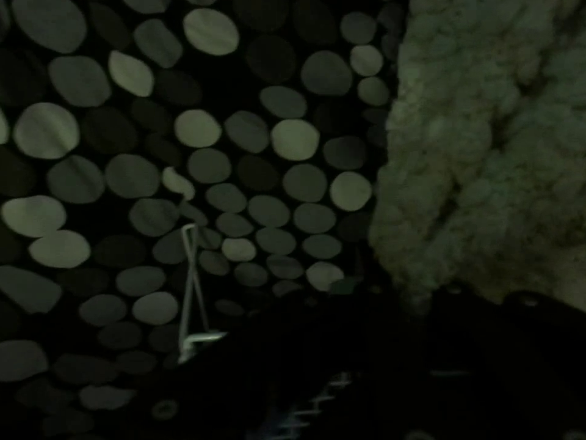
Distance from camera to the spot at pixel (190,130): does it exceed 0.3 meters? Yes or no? Yes
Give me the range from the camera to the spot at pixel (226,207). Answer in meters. 0.495
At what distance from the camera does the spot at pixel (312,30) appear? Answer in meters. 0.368
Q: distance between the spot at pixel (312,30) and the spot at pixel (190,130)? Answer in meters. 0.149
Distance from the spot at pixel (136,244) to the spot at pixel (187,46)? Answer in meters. 0.244
